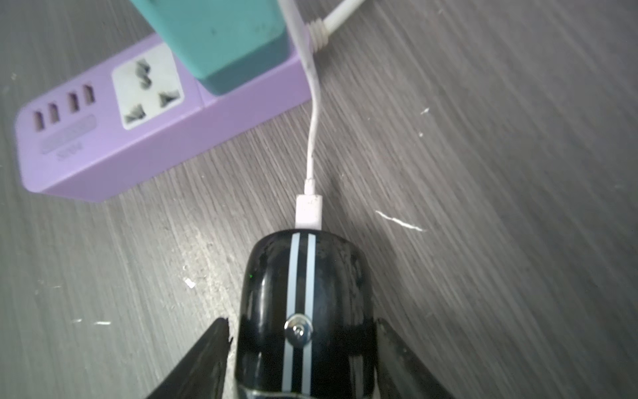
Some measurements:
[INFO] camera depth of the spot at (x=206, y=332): 82 millimeters
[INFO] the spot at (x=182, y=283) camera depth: 124 millimeters
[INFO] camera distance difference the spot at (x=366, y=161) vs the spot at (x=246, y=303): 35 millimeters
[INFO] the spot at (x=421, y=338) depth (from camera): 103 millimeters
